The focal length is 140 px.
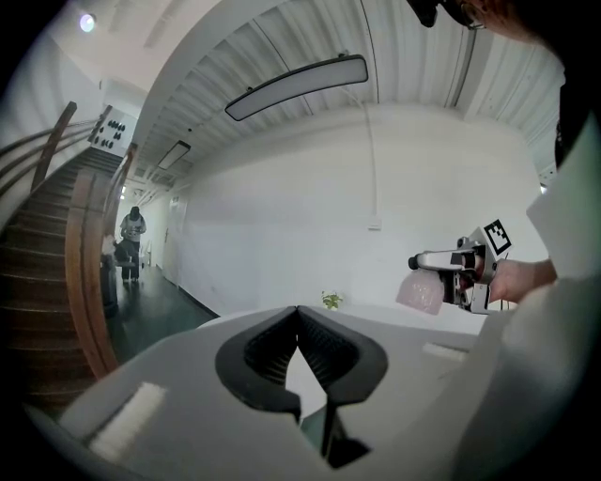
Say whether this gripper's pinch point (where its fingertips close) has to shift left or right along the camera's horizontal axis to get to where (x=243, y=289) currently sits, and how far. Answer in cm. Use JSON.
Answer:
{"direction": "left", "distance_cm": 60.4}

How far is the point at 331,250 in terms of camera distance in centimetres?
108.4

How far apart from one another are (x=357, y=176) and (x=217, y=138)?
2145 mm

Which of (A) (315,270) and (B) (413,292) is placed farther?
(A) (315,270)

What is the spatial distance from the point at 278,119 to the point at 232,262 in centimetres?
182.1

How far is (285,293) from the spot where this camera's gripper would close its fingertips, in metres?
1.19

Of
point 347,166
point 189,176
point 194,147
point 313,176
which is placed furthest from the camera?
point 189,176

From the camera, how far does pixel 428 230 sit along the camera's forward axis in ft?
2.60

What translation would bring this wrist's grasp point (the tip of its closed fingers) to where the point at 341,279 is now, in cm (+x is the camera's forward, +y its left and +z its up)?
(91.8, -31.6, -25.6)

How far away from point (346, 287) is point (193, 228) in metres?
2.41

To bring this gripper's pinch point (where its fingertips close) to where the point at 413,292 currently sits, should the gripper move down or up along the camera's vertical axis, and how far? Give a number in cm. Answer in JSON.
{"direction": "down", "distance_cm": 3.7}

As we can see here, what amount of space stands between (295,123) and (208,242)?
1913mm

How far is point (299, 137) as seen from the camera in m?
1.34

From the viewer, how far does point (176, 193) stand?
270.0 centimetres

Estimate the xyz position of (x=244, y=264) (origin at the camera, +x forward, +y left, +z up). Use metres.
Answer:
(1.458, 0.582, -0.277)

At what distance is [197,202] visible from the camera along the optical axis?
2101 millimetres

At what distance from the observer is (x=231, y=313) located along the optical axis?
58.64 inches

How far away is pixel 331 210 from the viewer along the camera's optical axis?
1118 mm

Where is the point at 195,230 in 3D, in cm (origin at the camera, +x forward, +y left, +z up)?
(201.2, 167.4, 13.3)

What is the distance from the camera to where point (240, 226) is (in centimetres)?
154.2

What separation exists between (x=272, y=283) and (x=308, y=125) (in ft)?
5.60

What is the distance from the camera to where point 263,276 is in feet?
4.38

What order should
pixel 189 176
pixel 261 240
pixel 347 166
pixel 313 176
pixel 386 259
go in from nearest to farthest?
pixel 386 259
pixel 347 166
pixel 313 176
pixel 261 240
pixel 189 176

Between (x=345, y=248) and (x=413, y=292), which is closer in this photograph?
(x=413, y=292)

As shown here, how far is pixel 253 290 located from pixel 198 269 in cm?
116.4

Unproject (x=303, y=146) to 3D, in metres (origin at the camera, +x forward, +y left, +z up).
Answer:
(1.306, -0.053, 0.956)

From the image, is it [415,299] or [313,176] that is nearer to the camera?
[415,299]
